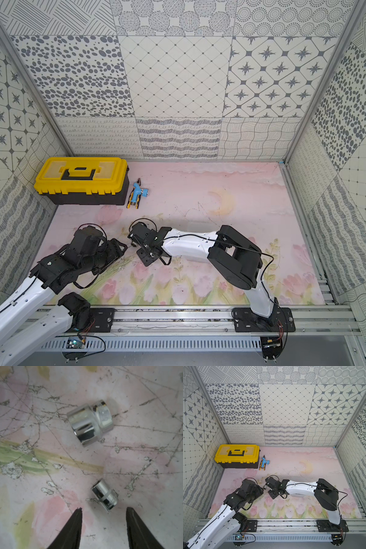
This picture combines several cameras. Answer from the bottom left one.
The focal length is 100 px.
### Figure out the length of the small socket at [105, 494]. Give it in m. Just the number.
0.027

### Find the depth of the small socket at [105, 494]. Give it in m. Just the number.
0.097

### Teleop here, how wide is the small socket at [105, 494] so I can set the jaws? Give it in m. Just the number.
0.016

